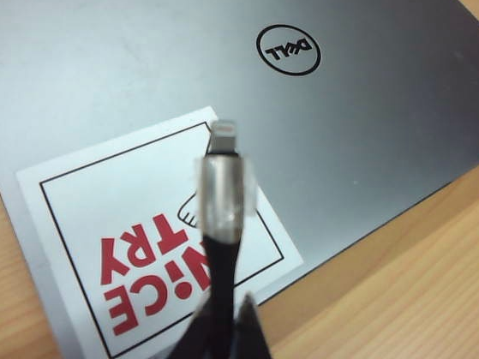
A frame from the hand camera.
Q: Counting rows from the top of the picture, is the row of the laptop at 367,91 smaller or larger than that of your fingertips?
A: The row number is smaller for the laptop at 367,91.
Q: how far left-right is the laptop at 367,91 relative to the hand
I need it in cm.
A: Approximately 6.9 centimeters to the right.
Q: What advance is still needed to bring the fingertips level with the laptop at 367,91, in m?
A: Approx. 0.158 meters.
